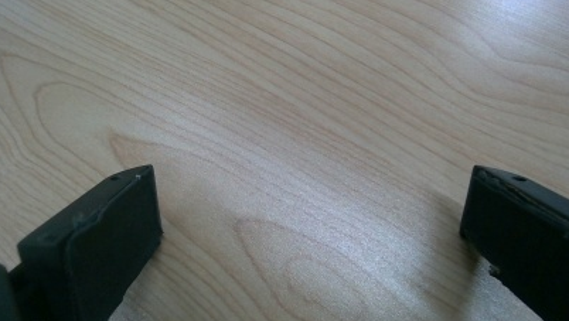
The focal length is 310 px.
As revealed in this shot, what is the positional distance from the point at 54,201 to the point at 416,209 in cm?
11.9

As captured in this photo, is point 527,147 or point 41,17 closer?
point 527,147

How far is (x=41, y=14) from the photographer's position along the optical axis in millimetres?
140

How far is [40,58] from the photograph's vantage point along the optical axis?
128 mm

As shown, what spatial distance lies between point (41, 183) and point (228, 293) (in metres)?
0.075

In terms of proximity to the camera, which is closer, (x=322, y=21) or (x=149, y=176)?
(x=149, y=176)

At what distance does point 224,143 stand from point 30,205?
2.60 inches

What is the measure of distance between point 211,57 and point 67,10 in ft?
0.252

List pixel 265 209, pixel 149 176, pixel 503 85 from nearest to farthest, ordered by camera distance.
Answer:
pixel 149 176
pixel 265 209
pixel 503 85

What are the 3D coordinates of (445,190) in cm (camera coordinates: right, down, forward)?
(5.4, 1.0, 10.3)

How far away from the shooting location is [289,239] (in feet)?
0.314

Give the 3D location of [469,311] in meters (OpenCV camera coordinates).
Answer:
(0.052, 0.043, 0.087)

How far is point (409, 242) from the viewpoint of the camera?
9.5cm

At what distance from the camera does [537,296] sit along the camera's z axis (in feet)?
0.213

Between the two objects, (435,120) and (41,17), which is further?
(41,17)

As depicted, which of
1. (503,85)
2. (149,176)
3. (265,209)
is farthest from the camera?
(503,85)

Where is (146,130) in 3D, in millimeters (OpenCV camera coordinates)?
(-51, -11, 112)

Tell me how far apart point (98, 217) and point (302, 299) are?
58mm

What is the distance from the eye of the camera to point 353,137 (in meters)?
0.112

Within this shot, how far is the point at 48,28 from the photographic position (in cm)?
13.6

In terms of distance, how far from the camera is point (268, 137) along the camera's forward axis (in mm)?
111

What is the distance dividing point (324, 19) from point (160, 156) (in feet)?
0.306

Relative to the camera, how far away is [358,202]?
101mm
